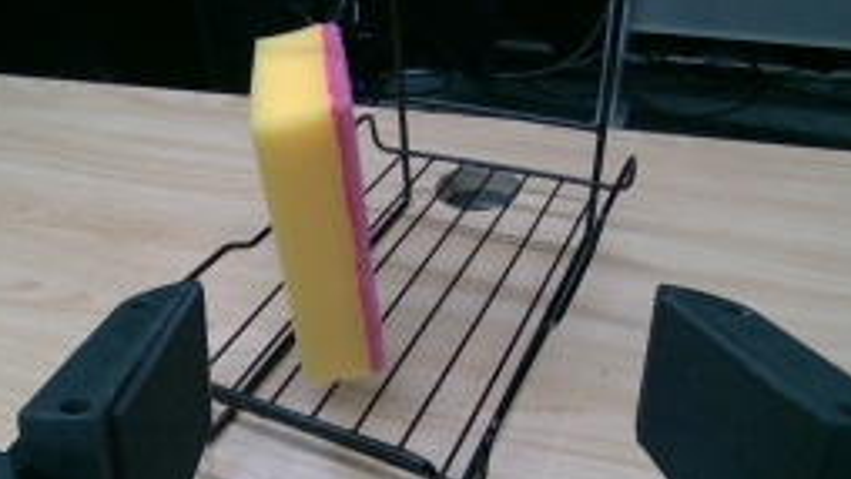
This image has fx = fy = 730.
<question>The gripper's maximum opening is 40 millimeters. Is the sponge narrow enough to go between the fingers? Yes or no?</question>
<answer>Yes</answer>
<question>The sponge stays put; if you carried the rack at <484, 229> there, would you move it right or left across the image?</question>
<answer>Left</answer>
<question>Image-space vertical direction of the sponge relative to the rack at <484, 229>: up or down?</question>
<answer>Up</answer>
